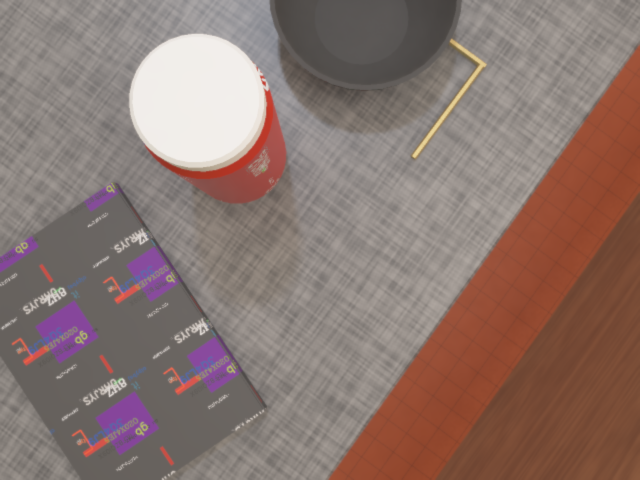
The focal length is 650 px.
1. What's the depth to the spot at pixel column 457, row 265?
Roughly 41.7 centimetres
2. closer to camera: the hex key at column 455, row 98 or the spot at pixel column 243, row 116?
The spot at pixel column 243, row 116
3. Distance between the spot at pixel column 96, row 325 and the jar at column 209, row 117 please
Roughly 19.0 centimetres
